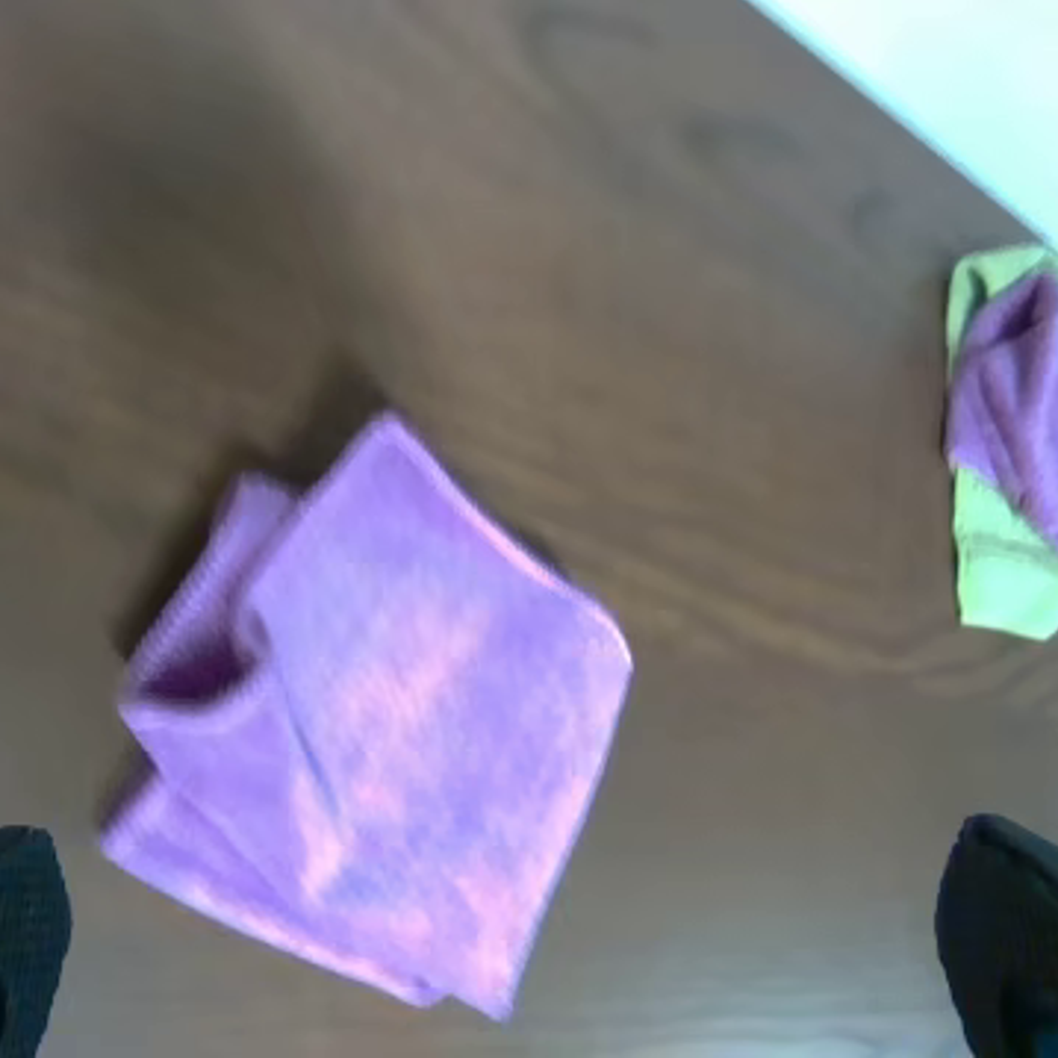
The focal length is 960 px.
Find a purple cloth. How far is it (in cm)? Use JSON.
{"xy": [375, 688], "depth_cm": 28.7}
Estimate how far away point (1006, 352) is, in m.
0.57
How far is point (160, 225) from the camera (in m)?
0.30
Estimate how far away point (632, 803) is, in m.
0.38
